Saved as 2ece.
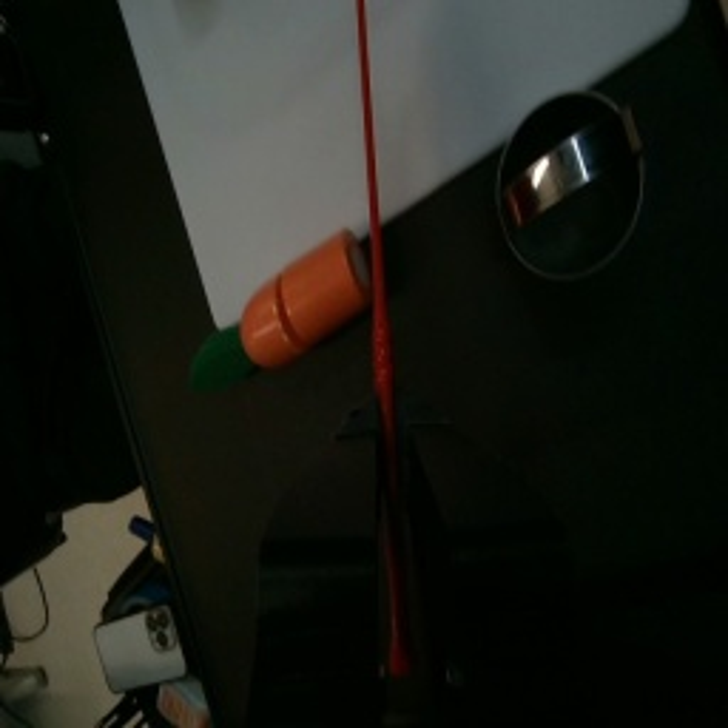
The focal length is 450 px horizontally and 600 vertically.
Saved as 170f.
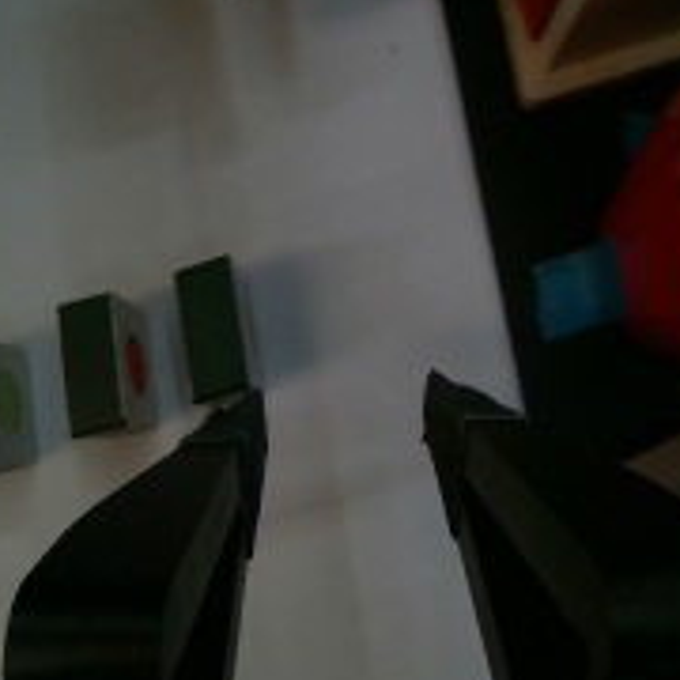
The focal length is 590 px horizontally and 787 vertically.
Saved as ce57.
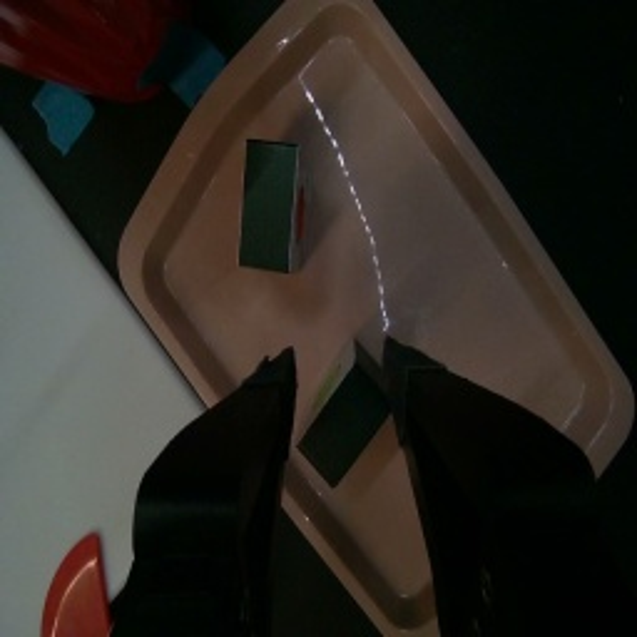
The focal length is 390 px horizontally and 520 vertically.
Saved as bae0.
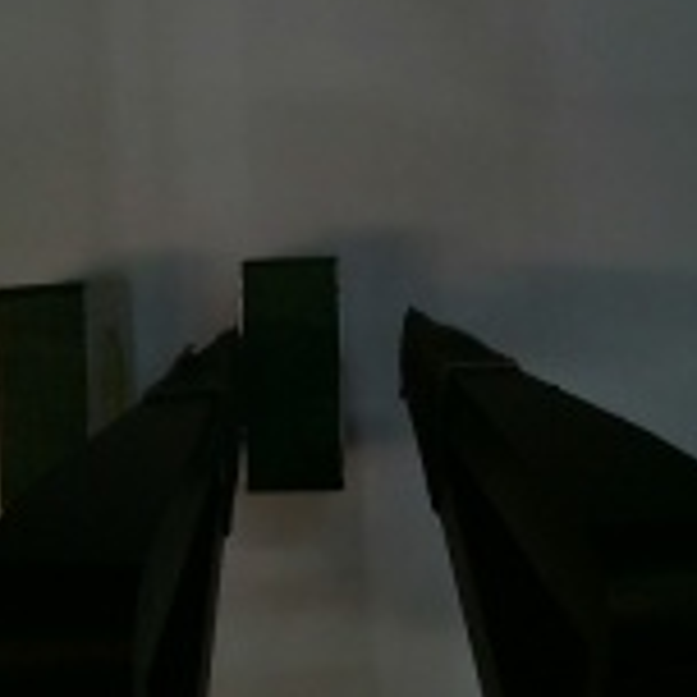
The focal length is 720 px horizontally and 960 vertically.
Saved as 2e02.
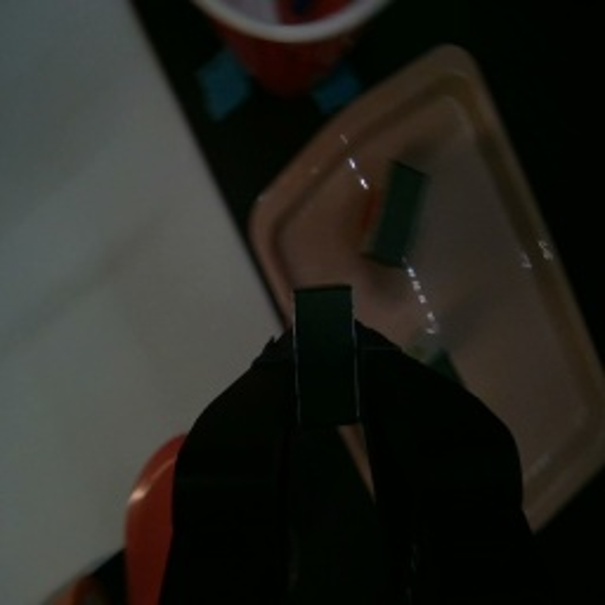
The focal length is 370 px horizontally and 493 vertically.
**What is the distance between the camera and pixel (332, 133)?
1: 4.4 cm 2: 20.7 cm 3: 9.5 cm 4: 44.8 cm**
2: 20.7 cm

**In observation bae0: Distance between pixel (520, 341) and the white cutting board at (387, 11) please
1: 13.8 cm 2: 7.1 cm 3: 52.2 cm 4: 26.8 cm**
2: 7.1 cm

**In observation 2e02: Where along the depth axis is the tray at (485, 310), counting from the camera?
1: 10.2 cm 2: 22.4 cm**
2: 22.4 cm

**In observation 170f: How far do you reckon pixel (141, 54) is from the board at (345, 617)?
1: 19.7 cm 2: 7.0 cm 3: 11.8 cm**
1: 19.7 cm

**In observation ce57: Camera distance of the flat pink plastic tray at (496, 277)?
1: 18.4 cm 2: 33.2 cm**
1: 18.4 cm

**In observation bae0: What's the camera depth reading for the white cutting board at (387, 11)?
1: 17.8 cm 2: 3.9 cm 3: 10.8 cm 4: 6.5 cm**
1: 17.8 cm

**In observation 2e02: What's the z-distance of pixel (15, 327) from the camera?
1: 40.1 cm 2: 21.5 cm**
2: 21.5 cm

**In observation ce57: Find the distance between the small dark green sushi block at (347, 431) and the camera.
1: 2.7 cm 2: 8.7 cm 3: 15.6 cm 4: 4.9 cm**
3: 15.6 cm

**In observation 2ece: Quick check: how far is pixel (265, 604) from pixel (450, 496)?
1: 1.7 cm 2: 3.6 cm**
2: 3.6 cm

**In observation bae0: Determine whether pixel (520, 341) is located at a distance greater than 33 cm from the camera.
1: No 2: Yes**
1: No

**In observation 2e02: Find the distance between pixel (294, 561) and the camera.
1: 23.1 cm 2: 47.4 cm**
1: 23.1 cm

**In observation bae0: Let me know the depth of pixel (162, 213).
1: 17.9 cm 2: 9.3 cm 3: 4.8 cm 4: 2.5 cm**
1: 17.9 cm

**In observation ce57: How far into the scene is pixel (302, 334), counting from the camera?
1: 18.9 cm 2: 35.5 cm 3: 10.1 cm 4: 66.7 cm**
1: 18.9 cm

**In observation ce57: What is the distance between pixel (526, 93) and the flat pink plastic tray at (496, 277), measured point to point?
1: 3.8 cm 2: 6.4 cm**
2: 6.4 cm

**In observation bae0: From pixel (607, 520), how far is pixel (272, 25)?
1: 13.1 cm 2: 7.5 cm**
1: 13.1 cm

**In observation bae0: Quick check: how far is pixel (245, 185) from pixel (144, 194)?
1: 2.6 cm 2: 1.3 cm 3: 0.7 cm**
1: 2.6 cm

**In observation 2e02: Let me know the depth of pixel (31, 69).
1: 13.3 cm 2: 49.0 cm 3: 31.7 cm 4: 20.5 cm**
4: 20.5 cm

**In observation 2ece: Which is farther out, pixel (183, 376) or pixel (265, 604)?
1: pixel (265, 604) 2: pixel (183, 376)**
2: pixel (183, 376)

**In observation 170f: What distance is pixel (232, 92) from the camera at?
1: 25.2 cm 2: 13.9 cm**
1: 25.2 cm

